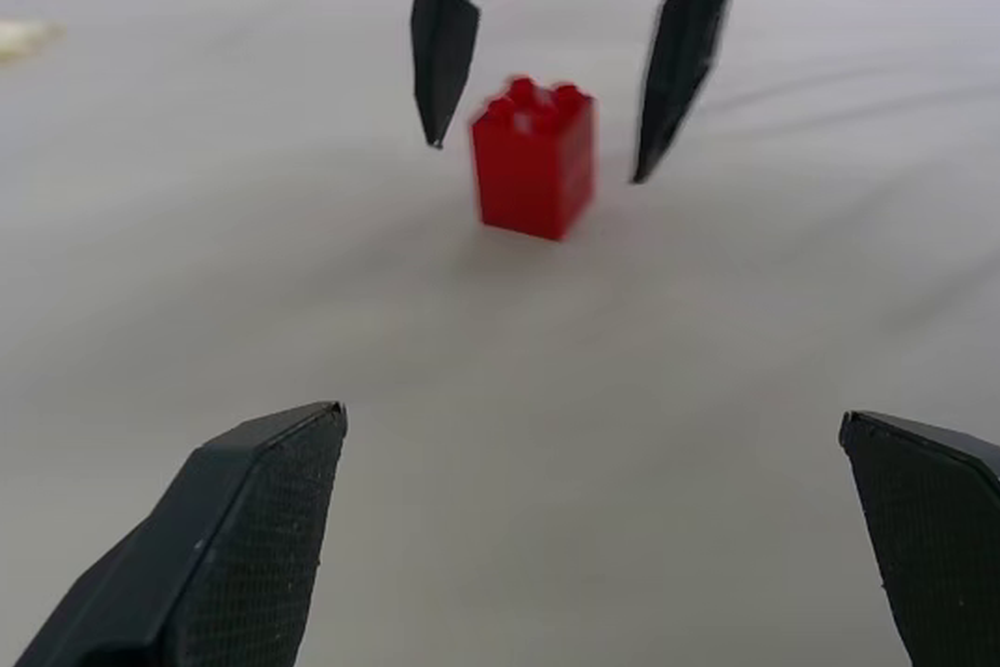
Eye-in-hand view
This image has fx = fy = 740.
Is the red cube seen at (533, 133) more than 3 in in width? no
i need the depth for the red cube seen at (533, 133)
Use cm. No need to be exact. about 25 cm
